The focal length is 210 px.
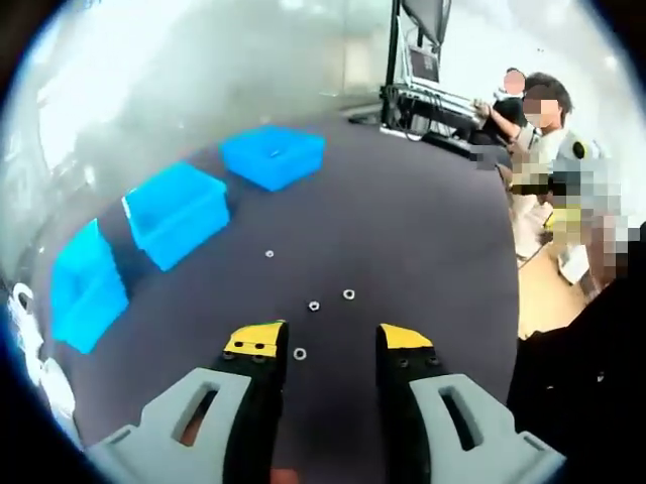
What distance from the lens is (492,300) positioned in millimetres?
173

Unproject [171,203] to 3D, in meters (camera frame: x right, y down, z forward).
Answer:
(-0.256, -0.048, 0.275)

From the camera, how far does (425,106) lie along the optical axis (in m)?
0.529

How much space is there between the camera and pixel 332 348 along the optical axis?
14.7cm

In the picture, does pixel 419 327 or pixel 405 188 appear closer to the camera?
pixel 419 327

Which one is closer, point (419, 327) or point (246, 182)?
point (419, 327)

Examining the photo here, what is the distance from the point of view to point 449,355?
13.8 centimetres

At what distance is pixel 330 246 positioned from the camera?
0.739ft

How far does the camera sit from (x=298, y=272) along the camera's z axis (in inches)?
7.85

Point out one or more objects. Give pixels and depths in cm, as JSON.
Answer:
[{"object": "monitor stand", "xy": [419, 61], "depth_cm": 87.6}, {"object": "dark table", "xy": [404, 242], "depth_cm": 23.4}]

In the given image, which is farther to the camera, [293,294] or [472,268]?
[472,268]

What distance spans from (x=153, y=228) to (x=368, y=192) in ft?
1.068

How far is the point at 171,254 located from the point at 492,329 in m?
0.342

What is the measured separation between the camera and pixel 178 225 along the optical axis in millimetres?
182

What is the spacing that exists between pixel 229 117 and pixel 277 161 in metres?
0.391

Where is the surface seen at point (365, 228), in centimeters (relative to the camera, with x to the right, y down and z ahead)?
(4.3, -0.5, 24.8)

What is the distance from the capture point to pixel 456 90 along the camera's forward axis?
4.292 feet

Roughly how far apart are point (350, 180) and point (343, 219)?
0.314ft
